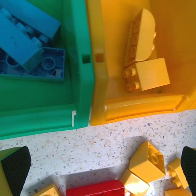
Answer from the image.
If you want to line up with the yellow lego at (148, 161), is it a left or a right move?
right
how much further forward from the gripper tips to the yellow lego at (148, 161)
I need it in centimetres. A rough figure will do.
6
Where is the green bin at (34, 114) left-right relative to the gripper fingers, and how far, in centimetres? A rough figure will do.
left 6
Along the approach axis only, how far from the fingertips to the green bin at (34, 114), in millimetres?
46
